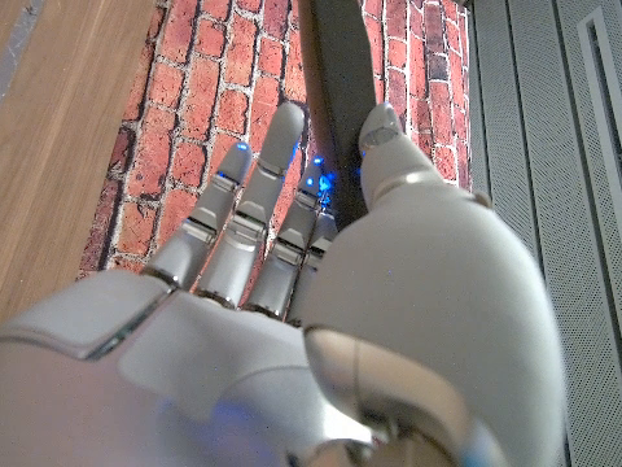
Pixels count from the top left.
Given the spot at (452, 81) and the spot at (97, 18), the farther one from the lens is the spot at (452, 81).
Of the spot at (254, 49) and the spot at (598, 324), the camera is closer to the spot at (254, 49).
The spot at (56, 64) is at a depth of 12.5 inches.
